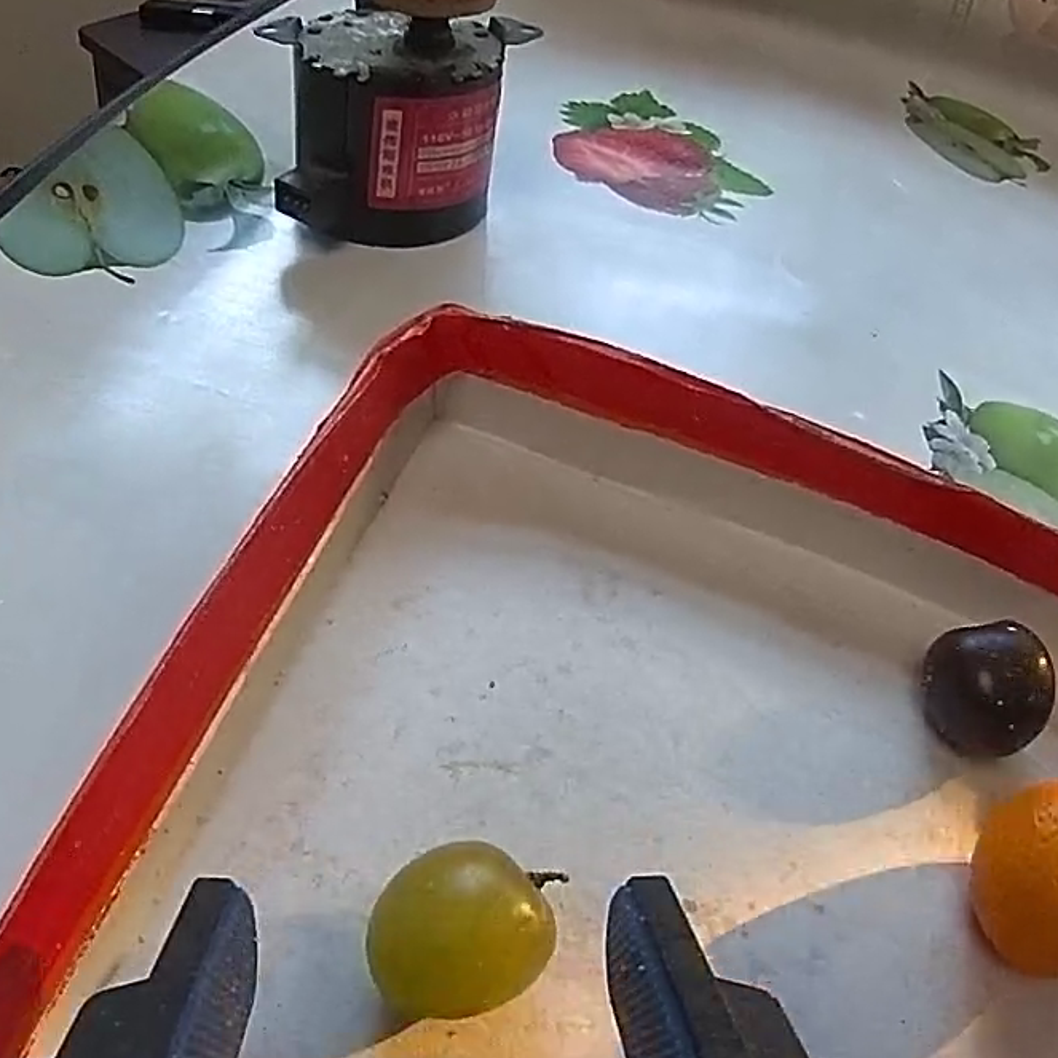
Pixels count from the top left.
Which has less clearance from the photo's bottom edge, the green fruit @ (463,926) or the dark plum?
the green fruit
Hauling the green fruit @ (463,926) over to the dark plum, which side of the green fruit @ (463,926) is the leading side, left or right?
right
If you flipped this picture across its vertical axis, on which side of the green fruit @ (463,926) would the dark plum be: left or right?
left
